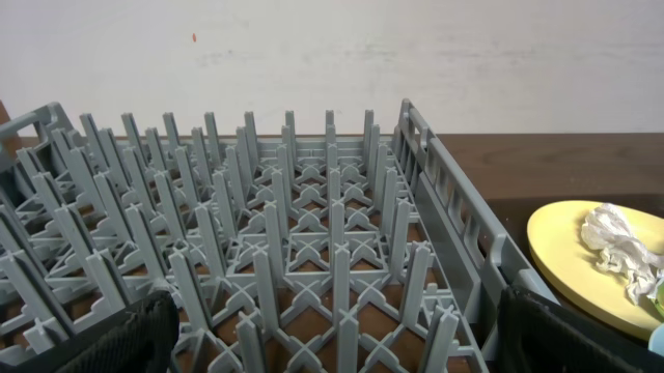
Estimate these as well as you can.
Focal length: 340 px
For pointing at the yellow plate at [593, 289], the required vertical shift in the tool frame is down.
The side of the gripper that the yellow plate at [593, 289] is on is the right.
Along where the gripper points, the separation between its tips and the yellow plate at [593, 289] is 15.7 cm.
